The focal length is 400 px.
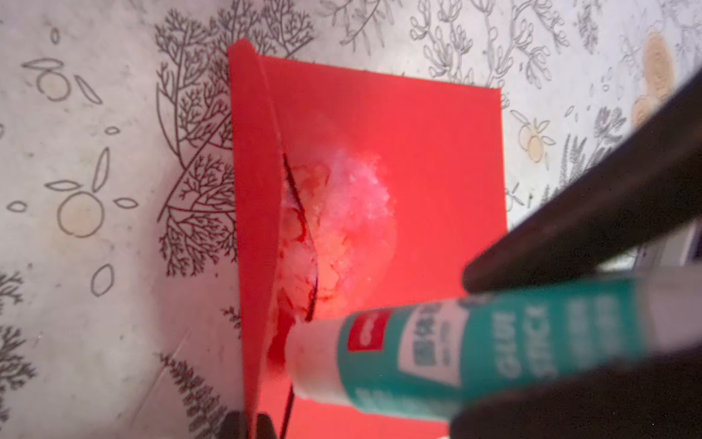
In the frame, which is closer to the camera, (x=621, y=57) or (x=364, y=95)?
(x=364, y=95)

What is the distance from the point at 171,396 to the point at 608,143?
0.722ft

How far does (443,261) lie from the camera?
0.466 ft

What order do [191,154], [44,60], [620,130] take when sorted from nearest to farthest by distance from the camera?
1. [44,60]
2. [191,154]
3. [620,130]

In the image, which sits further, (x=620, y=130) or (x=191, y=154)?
(x=620, y=130)

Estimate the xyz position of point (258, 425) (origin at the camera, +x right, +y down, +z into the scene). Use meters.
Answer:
(-0.021, 0.041, 0.086)

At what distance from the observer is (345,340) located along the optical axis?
0.08m

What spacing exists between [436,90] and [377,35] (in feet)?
0.10

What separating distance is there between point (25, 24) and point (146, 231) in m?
0.05

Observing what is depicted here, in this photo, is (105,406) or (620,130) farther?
(620,130)

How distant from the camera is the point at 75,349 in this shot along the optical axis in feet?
0.24

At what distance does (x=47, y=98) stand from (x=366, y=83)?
0.284 feet

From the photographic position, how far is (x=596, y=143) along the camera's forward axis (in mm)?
214

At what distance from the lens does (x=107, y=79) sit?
0.251 ft

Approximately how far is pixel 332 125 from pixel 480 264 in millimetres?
55

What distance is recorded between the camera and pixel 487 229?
0.521 feet

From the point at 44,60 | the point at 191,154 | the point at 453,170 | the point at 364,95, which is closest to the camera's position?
the point at 44,60

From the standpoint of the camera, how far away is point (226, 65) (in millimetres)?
95

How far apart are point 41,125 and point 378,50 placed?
0.319ft

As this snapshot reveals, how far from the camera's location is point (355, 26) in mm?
122

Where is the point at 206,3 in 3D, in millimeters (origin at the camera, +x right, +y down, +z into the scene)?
(-36, -50, 92)

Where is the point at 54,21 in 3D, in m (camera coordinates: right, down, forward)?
(-0.061, -0.038, 0.070)

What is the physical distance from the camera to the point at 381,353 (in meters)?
0.07
